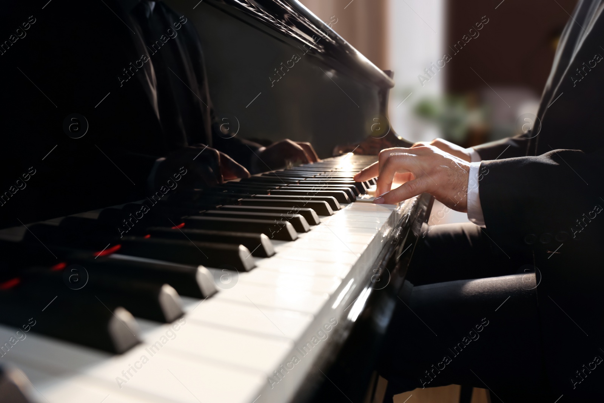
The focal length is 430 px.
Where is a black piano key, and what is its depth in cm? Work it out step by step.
Position in the image: (114, 291)
Edge pixels: (24, 270), (181, 308)
Size in pixels = √((181 - 24)² + (308 - 270)²) = 162 px
Real size ≈ 7.1 cm
Depth = focal length × real size / size in pixels = 430 × 7.1 / 162 = 18.8 cm
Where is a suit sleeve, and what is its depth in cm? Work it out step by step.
Position in the image: (504, 148)
Edge pixels: (476, 152), (528, 142)
Size in pixels = √((528 - 476)² + (152 - 142)²) = 53 px
Real size ≈ 8.2 cm
Depth = focal length × real size / size in pixels = 430 × 8.2 / 53 = 66.5 cm
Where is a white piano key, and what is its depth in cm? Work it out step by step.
Position in the image: (221, 345)
Edge pixels: (142, 335), (286, 352)
Size in pixels = √((286 - 142)² + (352 - 335)²) = 145 px
Real size ≈ 5.5 cm
Depth = focal length × real size / size in pixels = 430 × 5.5 / 145 = 16.3 cm
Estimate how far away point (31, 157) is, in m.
0.228
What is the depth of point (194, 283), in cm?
19.8
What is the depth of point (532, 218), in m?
0.347
